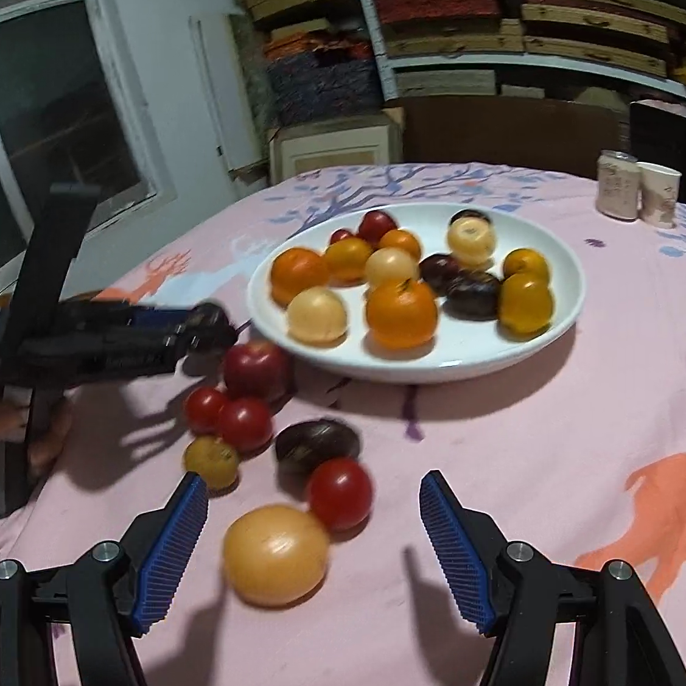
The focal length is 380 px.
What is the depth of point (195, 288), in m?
0.373
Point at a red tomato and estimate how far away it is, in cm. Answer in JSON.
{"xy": [341, 492], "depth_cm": 14.6}
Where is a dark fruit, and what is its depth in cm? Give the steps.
Pixel: (318, 446)
Edges: (275, 460), (355, 430)
Apparent size = √((355 - 275)² + (460 - 430)²) = 85 px
Physical size ≈ 3.9 cm
Distance from the camera = focal length · physical size / apparent size = 380 · 3.9 / 85 = 17.4 cm
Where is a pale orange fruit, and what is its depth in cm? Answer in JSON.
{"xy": [274, 555], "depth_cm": 12.7}
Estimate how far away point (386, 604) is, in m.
0.126
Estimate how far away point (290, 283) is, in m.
0.269
